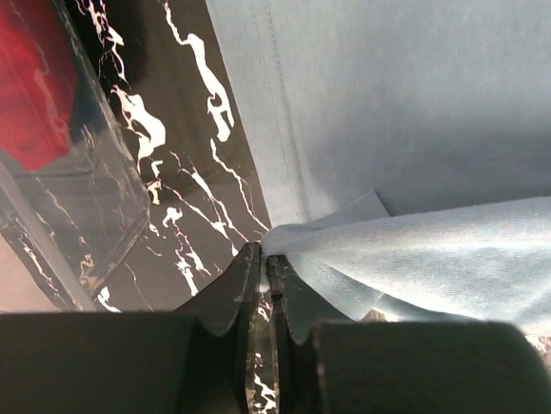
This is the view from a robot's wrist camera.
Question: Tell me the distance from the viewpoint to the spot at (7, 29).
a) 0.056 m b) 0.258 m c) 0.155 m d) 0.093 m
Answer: c

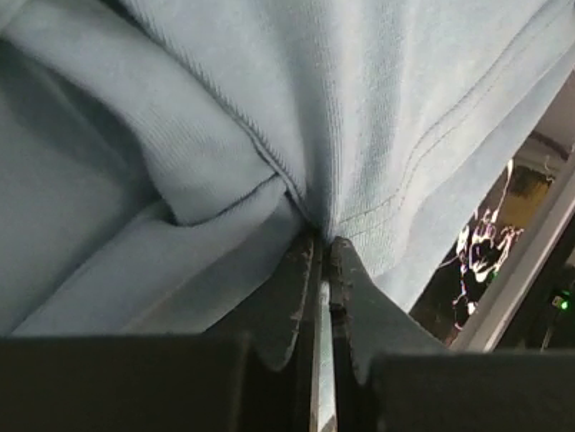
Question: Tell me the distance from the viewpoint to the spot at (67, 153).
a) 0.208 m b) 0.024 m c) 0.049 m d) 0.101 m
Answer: d

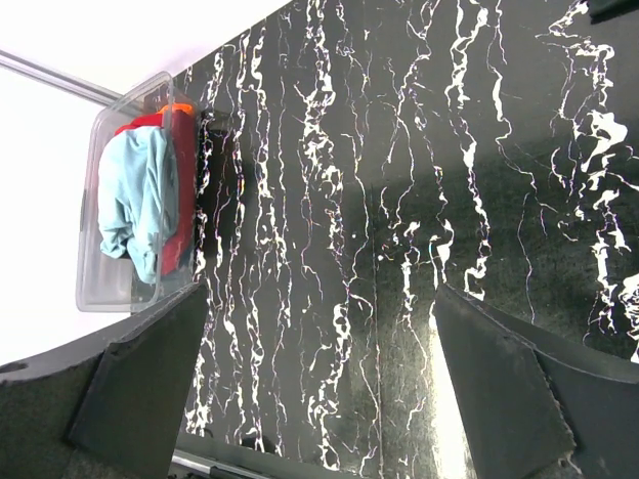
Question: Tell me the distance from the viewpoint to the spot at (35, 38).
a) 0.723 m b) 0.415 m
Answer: a

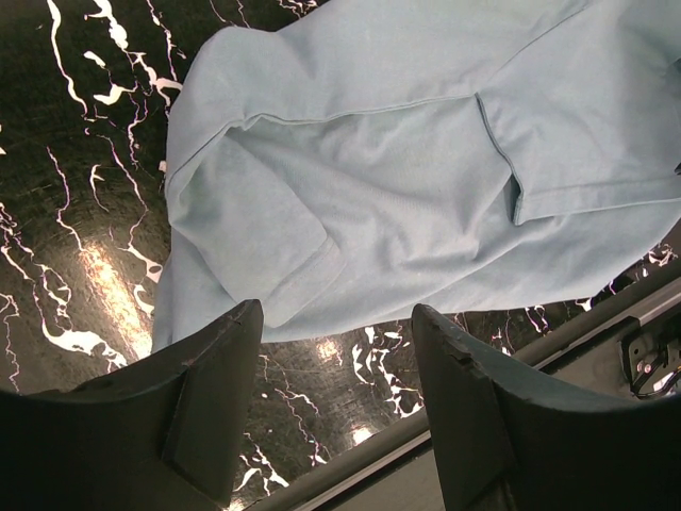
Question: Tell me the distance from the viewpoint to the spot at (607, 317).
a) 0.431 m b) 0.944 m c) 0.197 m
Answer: a

